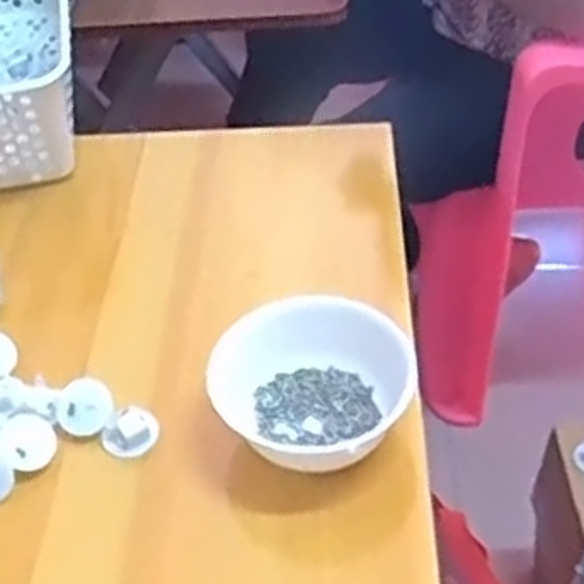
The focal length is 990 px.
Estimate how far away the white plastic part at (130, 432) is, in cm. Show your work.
Edges: (100, 433), (159, 433)
Real size ≈ 3.5 cm
Size in pixels = 159 - 100 = 59 px
Distance = focal length * real size / size in pixels = 990 * 3.5 / 59 = 58.7 cm
